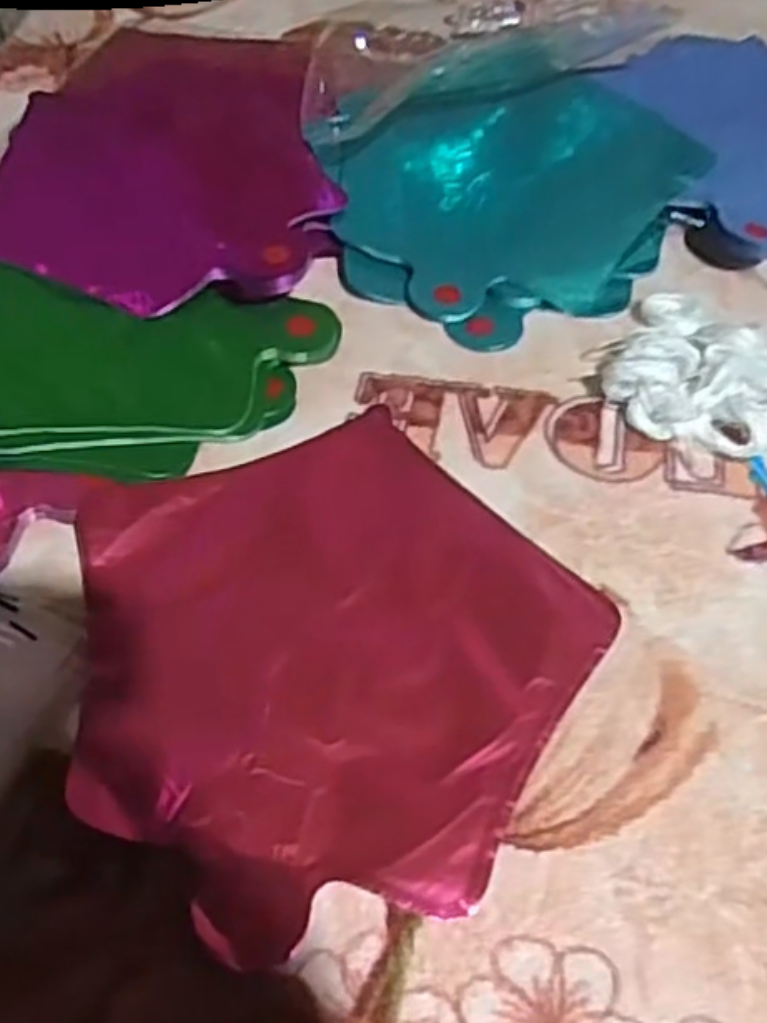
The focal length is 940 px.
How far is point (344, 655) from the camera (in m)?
0.404
